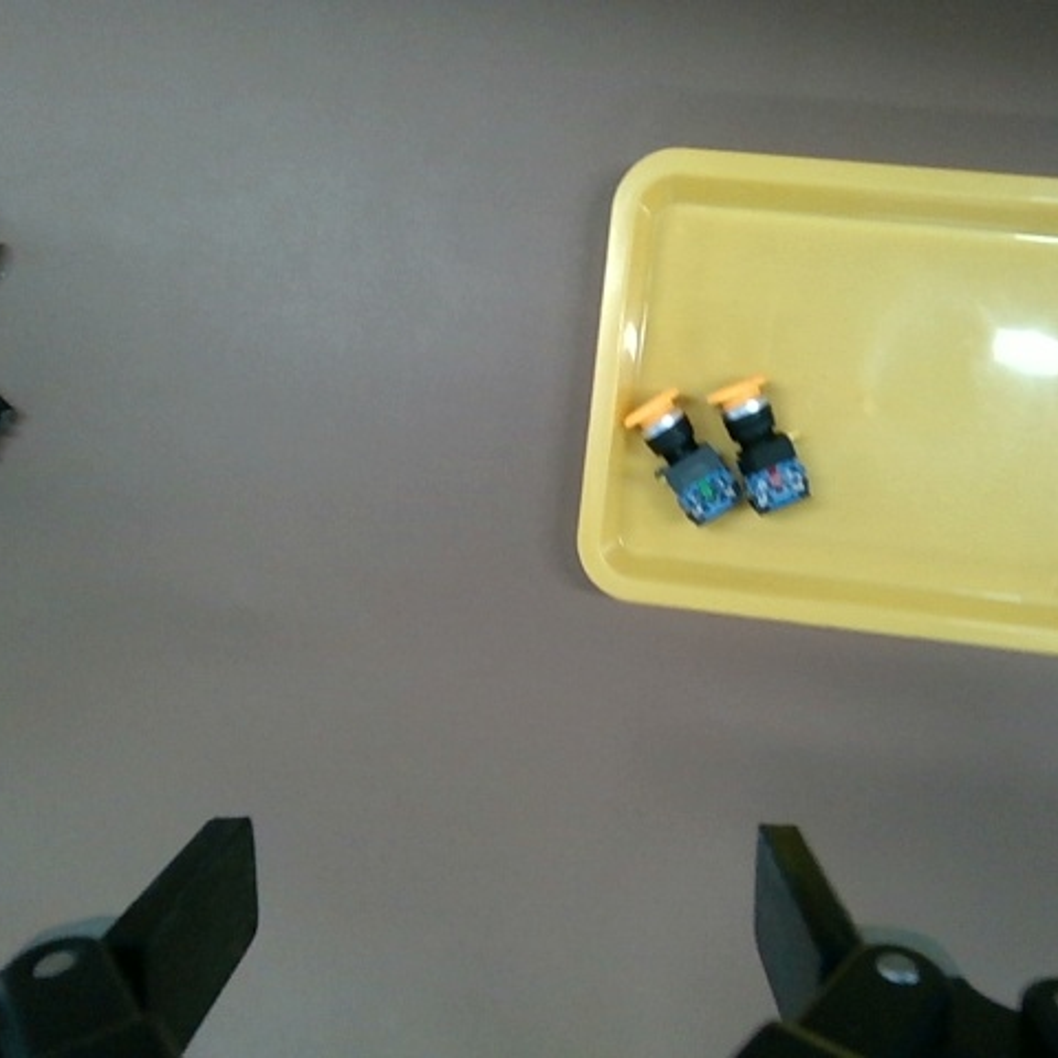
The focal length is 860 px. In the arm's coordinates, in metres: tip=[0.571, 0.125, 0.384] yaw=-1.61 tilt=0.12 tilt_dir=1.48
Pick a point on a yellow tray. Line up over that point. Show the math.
Yellow tray: at (962, 441)
Where the gripper would land: (618, 562)
Gap right in the picture ≈ 0.209 m
Gap up in the picture ≈ 0.072 m
Picture right, in the arm's axes = (cos(yaw), sin(yaw)) = (cos(-1.61), sin(-1.61)) = (-0.039, -0.999)
Picture up, in the arm's axes = (-sin(yaw), cos(yaw)) = (0.999, -0.039)
Move = gap right × picture right + gap up × picture up = 0.209 × (-0.039, -0.999) + 0.072 × (0.999, -0.039) = (0.064, -0.212) m
Target = tip + move = (0.571, 0.125) + (0.064, -0.212) = (0.635, -0.087) m
Distance to move = √(0.064² + (-0.212)²) = 0.221 m
Lined up to begin with (within 0.02 m)? 0.221 ≥ 0.02, so no
